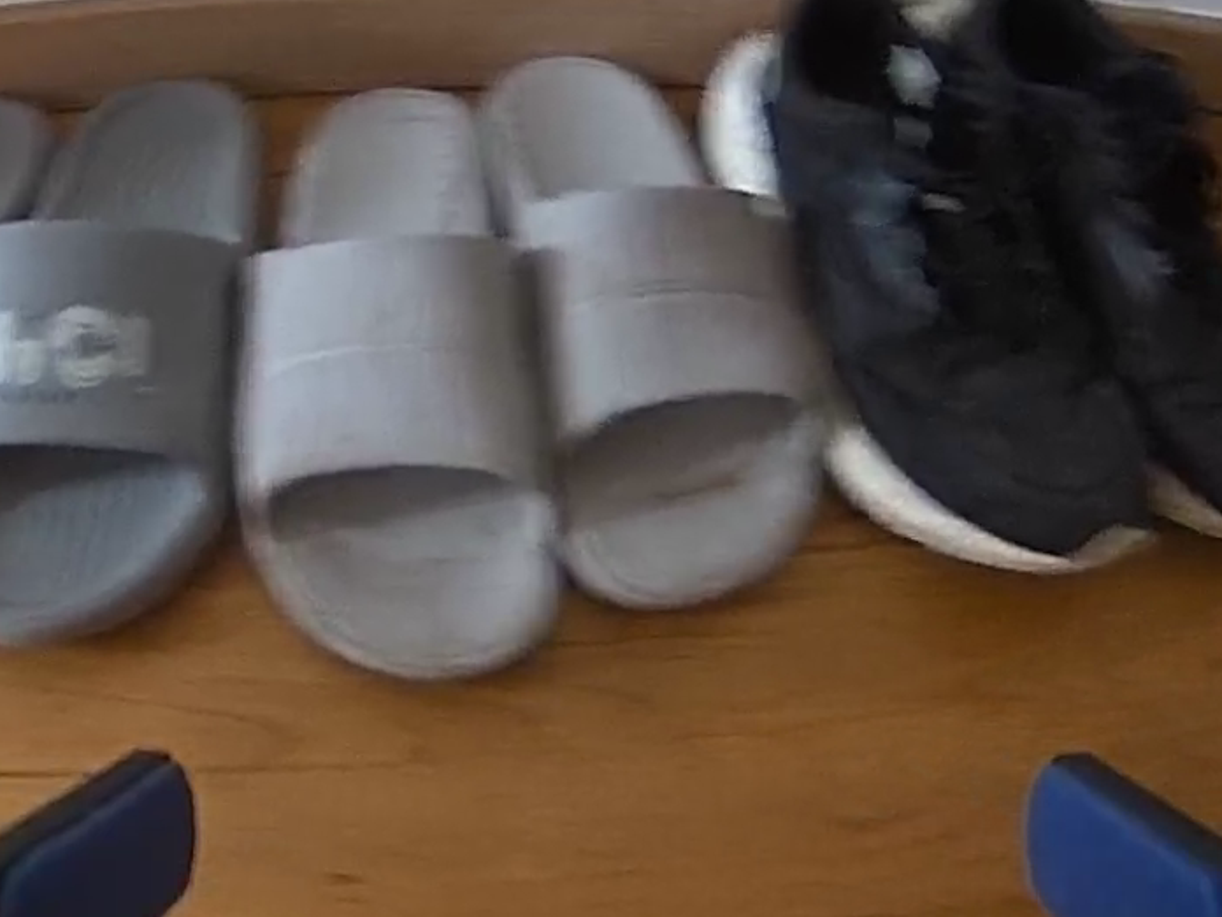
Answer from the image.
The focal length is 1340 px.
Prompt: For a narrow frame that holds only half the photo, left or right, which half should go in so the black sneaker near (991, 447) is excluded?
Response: left

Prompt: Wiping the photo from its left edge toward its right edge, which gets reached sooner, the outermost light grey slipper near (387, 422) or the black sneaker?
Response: the outermost light grey slipper

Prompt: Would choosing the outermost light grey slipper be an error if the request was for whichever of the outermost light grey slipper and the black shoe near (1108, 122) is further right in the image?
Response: yes

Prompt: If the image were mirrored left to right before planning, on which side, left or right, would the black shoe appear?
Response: left

